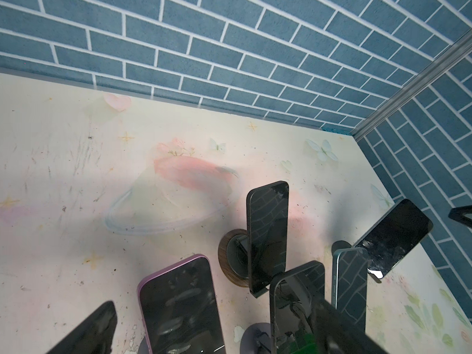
To list the black phone seen at (268, 198) ahead of the purple-edged phone seen at (176, 293) when naming things across the image from one edge to the other, which edge, left or right, do you begin at? -> right
Sweeping your eyes across this photo in one direction, from which side, right or left, should you start so that the black phone seen at (268, 198) is seen before the purple-edged phone seen at (176, 293)? -> right
